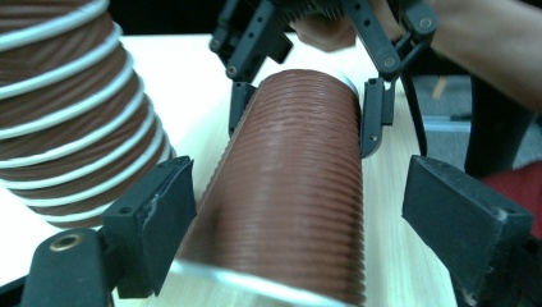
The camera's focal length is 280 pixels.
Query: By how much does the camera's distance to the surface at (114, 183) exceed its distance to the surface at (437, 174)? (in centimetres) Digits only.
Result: 7.4
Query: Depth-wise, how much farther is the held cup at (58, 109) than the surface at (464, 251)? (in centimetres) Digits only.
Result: 5.2
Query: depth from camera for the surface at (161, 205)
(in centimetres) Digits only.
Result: 7.4
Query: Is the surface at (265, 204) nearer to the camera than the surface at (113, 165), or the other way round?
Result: surface at (265, 204)
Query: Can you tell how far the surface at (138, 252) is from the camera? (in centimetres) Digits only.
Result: 6.6
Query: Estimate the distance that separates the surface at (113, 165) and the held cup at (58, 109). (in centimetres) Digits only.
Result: 3.7
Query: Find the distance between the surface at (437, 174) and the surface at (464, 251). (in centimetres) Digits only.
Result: 1.8
